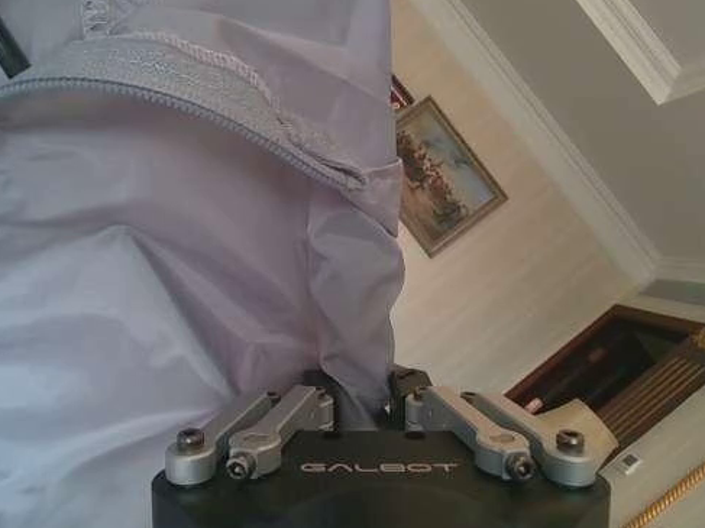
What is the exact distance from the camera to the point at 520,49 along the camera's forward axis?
3.33 meters

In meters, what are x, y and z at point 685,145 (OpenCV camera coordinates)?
(1.564, -0.560, 2.686)

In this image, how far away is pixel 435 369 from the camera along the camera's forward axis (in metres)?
3.48

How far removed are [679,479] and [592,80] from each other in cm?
191.9

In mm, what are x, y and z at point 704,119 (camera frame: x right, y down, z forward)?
(1508, -623, 2450)

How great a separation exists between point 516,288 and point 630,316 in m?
0.67

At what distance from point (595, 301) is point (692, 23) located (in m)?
1.84

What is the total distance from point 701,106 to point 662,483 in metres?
1.55

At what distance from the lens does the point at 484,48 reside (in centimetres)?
355.7

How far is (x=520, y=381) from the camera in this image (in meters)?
3.66

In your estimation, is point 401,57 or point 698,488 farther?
point 401,57

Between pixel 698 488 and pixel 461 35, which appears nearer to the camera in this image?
pixel 698 488

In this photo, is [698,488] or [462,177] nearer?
[698,488]

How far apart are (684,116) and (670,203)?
73.0 cm

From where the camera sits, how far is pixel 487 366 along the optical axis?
3649 mm

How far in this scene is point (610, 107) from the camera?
2979 millimetres

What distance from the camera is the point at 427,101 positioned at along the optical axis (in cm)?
354.0

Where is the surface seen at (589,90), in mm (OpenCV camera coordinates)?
(1261, -926, 3022)

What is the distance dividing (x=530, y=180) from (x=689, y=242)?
95.6cm

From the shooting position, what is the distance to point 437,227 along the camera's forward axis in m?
3.58

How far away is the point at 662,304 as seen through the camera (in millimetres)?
3272
